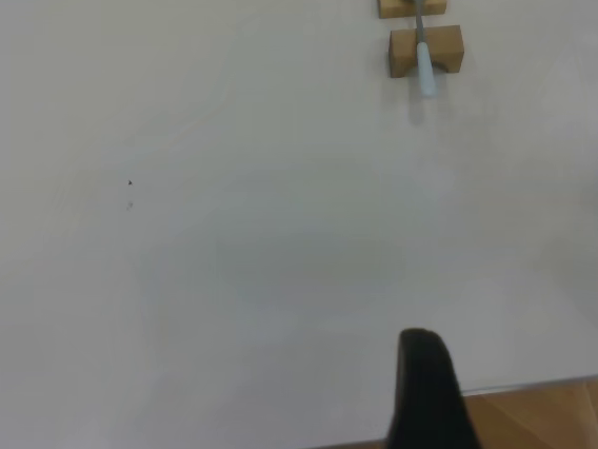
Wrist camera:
range the spot at pixel (322, 270) to the spot at pixel (258, 448) (m)	0.139
the spot at pixel (292, 95) rearward offset from the spot at pixel (205, 325) (m)	0.087
depth to the spot at pixel (7, 41) (m)	0.636
nearer the camera, the spot at pixel (322, 270) or the spot at pixel (40, 83)	spot at pixel (322, 270)
the spot at pixel (40, 83) ↔ the spot at pixel (7, 41) distance (m)	0.068
